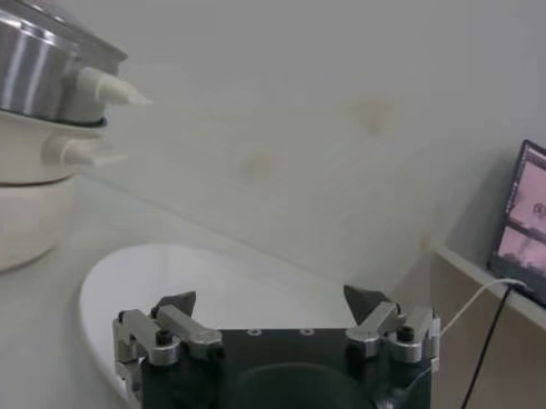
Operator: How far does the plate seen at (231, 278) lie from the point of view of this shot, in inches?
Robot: Maybe 19.7 in.
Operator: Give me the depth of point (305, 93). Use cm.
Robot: It's about 65.9 cm away.
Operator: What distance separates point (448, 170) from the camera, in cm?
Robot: The depth is 72.9 cm.
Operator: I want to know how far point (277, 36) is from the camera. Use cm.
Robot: Depth: 63.1 cm.
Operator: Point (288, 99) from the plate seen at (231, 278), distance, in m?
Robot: 0.339 m
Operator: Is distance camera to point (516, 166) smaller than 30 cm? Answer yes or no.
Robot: No
